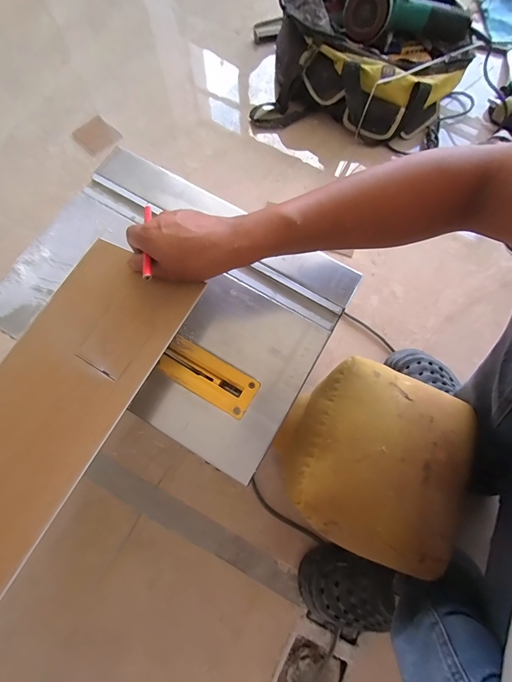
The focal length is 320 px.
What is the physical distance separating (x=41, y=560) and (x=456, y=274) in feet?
3.257

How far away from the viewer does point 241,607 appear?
1.844 ft

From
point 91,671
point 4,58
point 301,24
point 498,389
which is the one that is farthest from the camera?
point 4,58

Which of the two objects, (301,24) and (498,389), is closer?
(498,389)

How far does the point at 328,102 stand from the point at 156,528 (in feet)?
3.320

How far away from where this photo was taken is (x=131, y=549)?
0.578m

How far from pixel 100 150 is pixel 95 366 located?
69.6cm

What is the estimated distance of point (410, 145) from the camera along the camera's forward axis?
30.84 inches

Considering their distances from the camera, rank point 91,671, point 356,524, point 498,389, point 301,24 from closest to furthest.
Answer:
point 498,389
point 356,524
point 91,671
point 301,24

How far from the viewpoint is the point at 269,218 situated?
0.983 ft

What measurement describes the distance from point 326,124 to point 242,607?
42.31 inches

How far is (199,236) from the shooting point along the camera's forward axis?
0.311 m

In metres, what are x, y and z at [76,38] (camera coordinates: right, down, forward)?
(-0.493, -0.829, 0.863)

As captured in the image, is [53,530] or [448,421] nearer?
[448,421]

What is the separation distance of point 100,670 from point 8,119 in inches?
47.48

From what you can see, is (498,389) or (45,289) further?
(45,289)

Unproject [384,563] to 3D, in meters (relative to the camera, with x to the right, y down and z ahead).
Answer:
(0.161, 0.279, 0.395)

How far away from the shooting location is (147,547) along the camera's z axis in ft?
1.905

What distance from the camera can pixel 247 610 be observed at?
0.561 metres

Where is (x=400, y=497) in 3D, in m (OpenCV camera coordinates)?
(0.169, 0.184, 0.369)

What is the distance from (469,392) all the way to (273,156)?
0.653 m

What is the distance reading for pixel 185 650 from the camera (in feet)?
1.774

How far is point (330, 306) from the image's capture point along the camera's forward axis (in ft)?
1.318
